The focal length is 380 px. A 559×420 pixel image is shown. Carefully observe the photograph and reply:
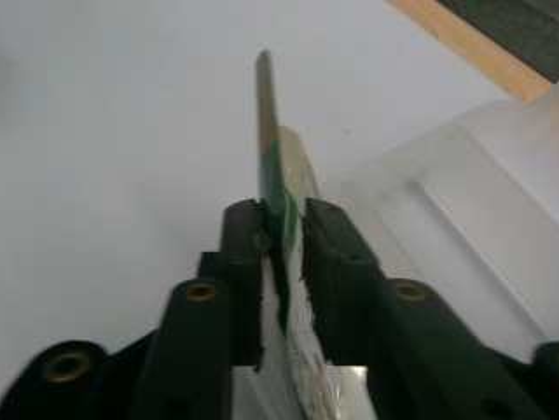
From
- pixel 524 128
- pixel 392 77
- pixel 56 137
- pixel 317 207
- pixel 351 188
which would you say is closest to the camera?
pixel 317 207

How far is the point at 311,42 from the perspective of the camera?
346 millimetres

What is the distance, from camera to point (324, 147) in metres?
0.298

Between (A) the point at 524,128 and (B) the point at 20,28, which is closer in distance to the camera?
(A) the point at 524,128

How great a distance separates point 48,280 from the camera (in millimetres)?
247

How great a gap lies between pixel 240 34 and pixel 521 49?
1.268 m

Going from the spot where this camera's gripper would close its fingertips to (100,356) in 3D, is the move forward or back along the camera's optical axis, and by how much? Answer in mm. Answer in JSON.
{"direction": "back", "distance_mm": 54}

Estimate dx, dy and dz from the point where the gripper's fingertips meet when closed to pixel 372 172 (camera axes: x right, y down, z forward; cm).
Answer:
(5.9, -3.0, 13.4)

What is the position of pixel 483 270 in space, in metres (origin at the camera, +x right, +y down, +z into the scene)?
(0.132, 0.039, 0.257)

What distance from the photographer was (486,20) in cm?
132.0

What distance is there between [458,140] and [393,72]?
0.393 feet

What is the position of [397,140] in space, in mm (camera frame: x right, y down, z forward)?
(90, -53, 302)

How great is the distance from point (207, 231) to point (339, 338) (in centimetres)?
19.6

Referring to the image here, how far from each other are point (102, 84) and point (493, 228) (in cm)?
32.2

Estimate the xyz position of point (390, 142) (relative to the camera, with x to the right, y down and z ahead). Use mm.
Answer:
(85, -52, 301)

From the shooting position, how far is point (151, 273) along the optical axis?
0.825 ft

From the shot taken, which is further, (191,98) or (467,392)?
(191,98)

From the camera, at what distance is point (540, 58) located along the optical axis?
1.251m

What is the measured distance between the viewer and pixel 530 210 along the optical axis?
21.7 centimetres

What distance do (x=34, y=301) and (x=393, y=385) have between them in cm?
25.6

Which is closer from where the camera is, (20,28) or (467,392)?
(467,392)

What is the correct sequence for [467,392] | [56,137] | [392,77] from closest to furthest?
1. [467,392]
2. [56,137]
3. [392,77]

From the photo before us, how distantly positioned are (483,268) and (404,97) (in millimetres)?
148

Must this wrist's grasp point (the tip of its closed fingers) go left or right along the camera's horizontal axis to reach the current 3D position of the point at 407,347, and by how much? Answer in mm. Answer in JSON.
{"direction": "right", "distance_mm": 20}

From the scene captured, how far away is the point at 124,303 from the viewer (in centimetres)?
24.3

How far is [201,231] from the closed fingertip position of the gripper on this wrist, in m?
0.163

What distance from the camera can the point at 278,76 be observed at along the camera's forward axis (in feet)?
1.077
